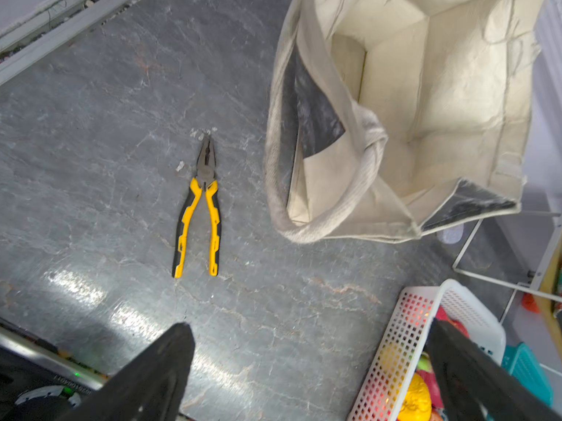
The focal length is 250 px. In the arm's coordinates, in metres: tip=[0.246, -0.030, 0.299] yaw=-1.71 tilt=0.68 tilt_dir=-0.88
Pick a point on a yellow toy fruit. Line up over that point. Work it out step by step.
Yellow toy fruit: pixel (420, 398)
Spot straight below the gripper: (202, 240)
Error right in the picture ≈ 0.301 m
Error up in the picture ≈ -0.238 m
Picture right, in the arm's axes = (cos(yaw), sin(yaw)) = (cos(-1.71), sin(-1.71)) = (-0.139, -0.990)
Picture up, in the arm's axes = (-sin(yaw), cos(yaw)) = (0.990, -0.139)
Move = error right × picture right + error up × picture up = 0.301 × (-0.139, -0.990) + (-0.238) × (0.990, -0.139) = (-0.277, -0.265) m
Target = tip + move = (0.246, -0.030) + (-0.277, -0.265) = (-0.031, -0.295) m
Length of the move = √((-0.277)² + (-0.265)²) = 0.383 m
Lined up before moving (within 0.02 m)? 0.383 ≥ 0.02, so no
